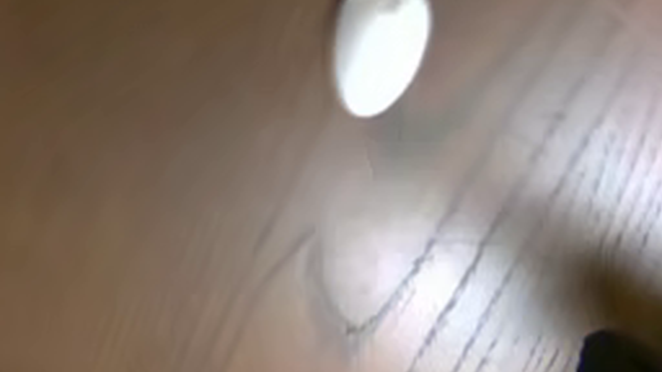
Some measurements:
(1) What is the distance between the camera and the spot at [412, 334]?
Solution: It's roughly 15.9 in from the lens.
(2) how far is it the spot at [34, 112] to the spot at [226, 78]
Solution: Looks like 3.3 in.
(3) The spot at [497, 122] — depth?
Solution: 14.8 in from the camera.
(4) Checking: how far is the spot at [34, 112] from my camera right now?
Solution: Looks like 13.6 in.
